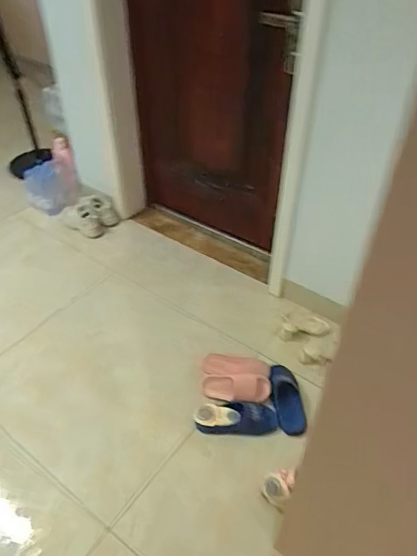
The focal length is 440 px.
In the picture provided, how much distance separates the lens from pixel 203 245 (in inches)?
87.66

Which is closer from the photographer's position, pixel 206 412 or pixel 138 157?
pixel 206 412

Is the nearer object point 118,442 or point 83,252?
point 118,442

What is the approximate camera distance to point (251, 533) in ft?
4.137

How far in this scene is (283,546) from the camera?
4.087 ft

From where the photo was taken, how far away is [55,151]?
2626 mm

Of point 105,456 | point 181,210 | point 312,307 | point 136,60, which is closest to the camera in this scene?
point 105,456

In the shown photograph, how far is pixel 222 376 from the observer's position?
1545mm

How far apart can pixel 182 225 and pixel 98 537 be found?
1.495 metres

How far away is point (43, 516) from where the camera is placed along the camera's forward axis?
127.2cm

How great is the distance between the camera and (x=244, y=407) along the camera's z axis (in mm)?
1519

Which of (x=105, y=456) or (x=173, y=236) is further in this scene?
(x=173, y=236)

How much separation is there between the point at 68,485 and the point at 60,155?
1919mm

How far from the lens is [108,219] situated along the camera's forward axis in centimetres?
231.6

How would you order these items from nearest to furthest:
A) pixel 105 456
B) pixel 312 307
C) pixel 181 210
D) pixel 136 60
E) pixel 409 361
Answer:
pixel 409 361 → pixel 105 456 → pixel 312 307 → pixel 136 60 → pixel 181 210

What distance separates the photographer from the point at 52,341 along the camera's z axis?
1.836 m

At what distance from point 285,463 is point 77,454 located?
0.659 m

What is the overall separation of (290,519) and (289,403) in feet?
1.240

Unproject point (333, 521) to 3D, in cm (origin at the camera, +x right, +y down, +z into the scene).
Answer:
(34.0, 66.5, 121.2)

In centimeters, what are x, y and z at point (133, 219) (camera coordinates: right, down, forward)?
(-41.3, -32.5, 245.3)

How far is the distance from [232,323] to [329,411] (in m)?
0.611

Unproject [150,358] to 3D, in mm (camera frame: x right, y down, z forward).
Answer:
(-223, 309, 1701)

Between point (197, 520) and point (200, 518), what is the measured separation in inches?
0.44
